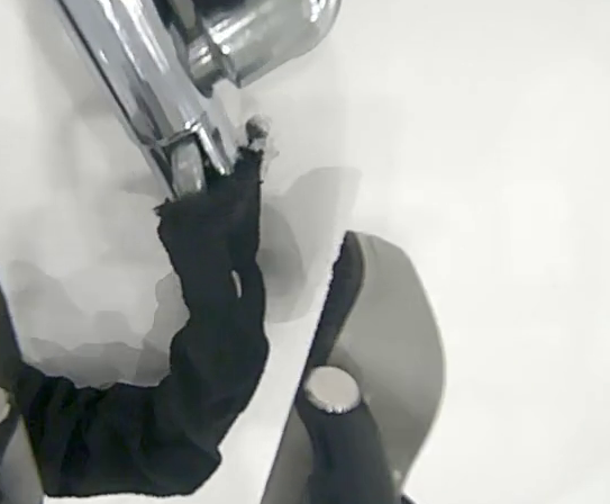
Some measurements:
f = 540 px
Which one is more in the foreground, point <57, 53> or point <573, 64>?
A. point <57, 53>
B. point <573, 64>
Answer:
A. point <57, 53>
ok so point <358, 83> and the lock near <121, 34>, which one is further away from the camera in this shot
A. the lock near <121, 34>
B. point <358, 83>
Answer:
B. point <358, 83>
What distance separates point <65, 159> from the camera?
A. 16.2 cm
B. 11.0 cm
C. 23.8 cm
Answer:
B. 11.0 cm
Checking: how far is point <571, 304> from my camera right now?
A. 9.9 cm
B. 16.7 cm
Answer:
B. 16.7 cm
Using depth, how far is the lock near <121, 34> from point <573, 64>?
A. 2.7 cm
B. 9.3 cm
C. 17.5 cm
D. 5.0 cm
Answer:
B. 9.3 cm
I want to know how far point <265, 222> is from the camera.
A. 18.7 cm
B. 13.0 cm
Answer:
B. 13.0 cm
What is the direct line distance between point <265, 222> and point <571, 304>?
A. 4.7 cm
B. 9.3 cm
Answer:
B. 9.3 cm
